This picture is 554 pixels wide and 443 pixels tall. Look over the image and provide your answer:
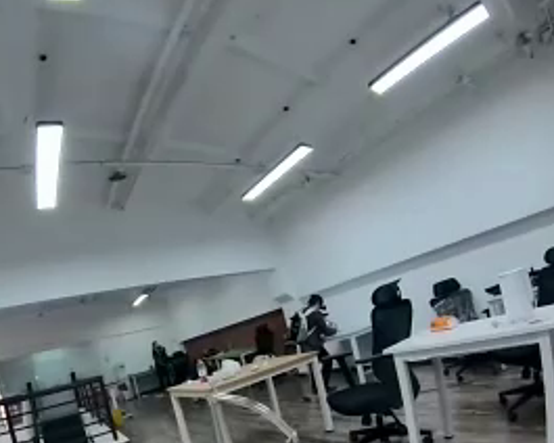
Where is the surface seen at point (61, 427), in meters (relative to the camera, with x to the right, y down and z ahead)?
(-3.062, 2.820, 3.136)

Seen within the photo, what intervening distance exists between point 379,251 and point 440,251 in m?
0.860

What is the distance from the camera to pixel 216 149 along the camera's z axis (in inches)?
169.17

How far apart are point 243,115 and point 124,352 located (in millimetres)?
4663

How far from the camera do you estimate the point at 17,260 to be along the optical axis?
10.641ft

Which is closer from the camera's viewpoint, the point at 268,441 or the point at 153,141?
the point at 268,441

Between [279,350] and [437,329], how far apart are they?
4257 mm

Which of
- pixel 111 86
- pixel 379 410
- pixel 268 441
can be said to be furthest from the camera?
pixel 111 86

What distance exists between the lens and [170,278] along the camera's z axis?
14.896ft

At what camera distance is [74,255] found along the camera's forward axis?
3758 millimetres

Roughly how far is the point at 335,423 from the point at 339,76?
3.585m

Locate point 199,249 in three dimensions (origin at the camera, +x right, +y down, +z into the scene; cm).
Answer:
(-124.5, 42.6, 510.5)

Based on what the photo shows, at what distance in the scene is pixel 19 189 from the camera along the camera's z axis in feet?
11.108

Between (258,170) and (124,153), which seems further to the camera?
(258,170)

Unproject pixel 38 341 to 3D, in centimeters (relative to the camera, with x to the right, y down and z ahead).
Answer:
(-451.7, 203.5, 458.2)

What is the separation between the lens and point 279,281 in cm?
590.4

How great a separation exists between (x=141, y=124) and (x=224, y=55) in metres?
1.210

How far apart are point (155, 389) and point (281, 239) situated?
3.805 metres

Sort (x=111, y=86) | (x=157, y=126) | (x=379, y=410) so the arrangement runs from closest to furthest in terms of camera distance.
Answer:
(x=379, y=410)
(x=111, y=86)
(x=157, y=126)

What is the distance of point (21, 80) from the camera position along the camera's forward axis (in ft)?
7.708

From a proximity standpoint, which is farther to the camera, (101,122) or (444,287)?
(444,287)

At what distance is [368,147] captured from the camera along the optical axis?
15.913 feet

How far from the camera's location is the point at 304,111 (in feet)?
13.416
